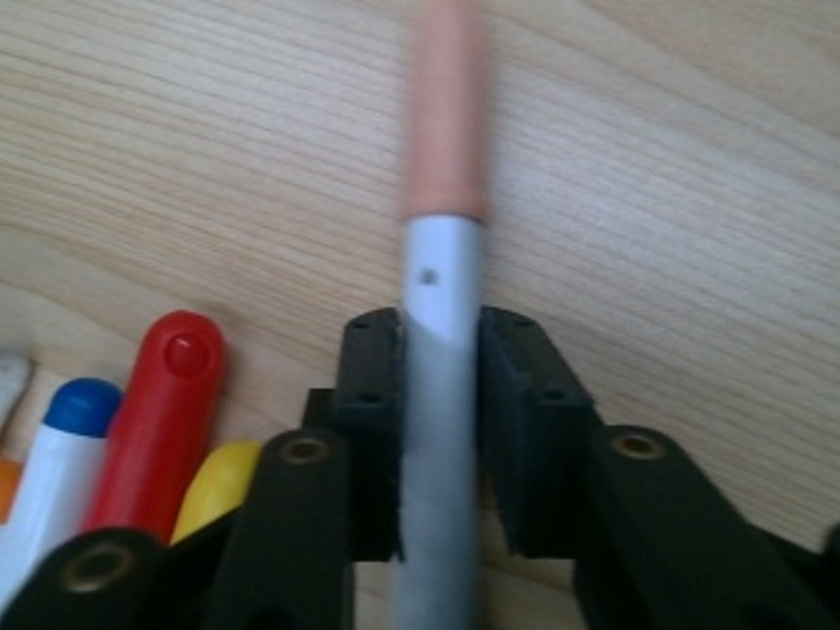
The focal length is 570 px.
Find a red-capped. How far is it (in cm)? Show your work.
Position in the image: (161, 426)
Edges: (117, 414), (208, 440)
Size in the image = sqrt((208 - 117)^2 + (440 - 414)^2) = 95 px
Actual size ≈ 1.8 cm
Distance from the camera = focal length * actual size / size in the image = 570 * 1.8 / 95 = 10.8 cm
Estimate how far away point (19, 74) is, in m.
0.136
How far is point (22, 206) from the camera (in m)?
0.131
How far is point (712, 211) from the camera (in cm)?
11.2
